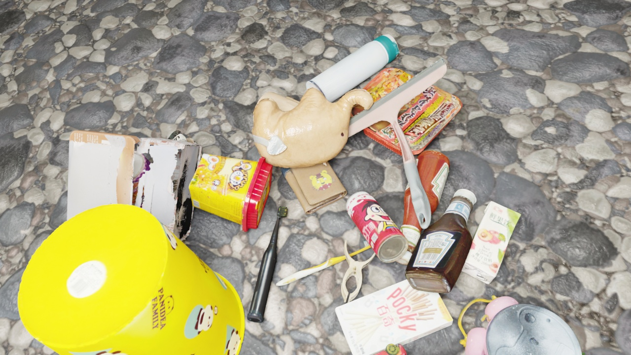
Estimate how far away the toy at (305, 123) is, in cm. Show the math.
Opposite edges: (255, 106), (371, 106)
True span ≈ 21.2 cm
Span in pixels = 371 - 255 = 116 px
Focal length ≈ 450 px
Distance from the camera = focal length × true span / span in pixels = 450 × 21.2 / 116 = 82.2 cm
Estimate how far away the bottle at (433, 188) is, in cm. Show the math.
Opposite edges: (438, 151), (398, 263)
True span ≈ 20.2 cm
Span in pixels = √((438 - 398)² + (263 - 151)²) = 119 px
Distance from the camera = focal length × true span / span in pixels = 450 × 20.2 / 119 = 76.4 cm
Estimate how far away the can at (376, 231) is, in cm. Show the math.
Opposite edges: (353, 193), (399, 258)
True span ≈ 13.1 cm
Span in pixels = √((399 - 353)² + (258 - 193)²) = 80 px
Distance from the camera = focal length × true span / span in pixels = 450 × 13.1 / 80 = 73.7 cm
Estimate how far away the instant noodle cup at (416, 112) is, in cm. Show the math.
Opposite edges: (363, 87), (443, 129)
True span ≈ 17.5 cm
Span in pixels = √((443 - 363)² + (129 - 87)²) = 90 px
Distance from the camera = focal length × true span / span in pixels = 450 × 17.5 / 90 = 87.5 cm
